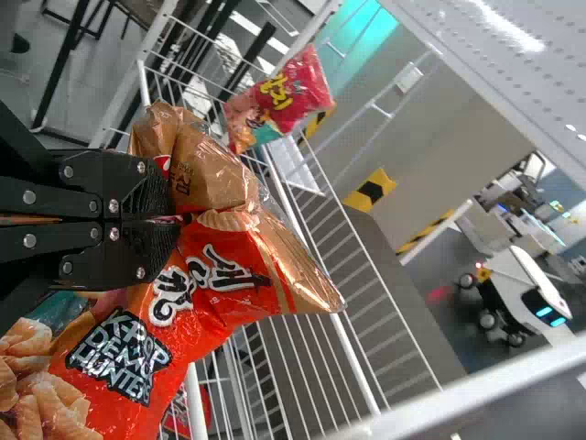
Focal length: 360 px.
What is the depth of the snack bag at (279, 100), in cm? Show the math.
True size ~ 20.0 cm
Endpoints: (229, 132), (323, 73)
Size in pixels = sqrt((323 - 229)**2 + (132 - 73)**2) = 111 px
Distance = focal length * true size / size in pixels = 360 * 20.0 / 111 = 64.9 cm
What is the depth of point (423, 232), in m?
2.33
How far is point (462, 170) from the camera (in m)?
1.89
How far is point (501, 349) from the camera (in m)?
3.49
